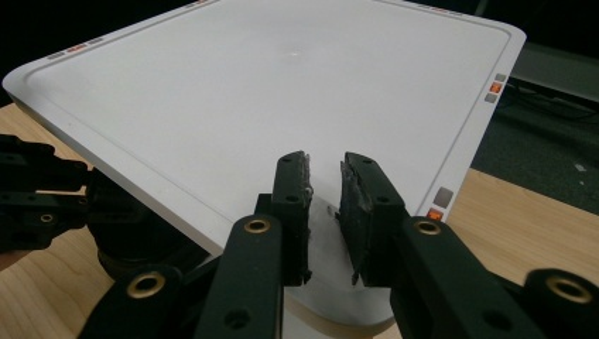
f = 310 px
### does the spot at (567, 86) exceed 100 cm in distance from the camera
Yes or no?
Yes

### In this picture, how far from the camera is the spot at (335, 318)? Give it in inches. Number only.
3.2

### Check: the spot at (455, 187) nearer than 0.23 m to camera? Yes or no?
Yes

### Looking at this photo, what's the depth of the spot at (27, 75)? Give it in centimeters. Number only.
18.0

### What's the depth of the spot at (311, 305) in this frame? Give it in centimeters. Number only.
8.2

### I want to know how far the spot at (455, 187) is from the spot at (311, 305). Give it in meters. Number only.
0.074

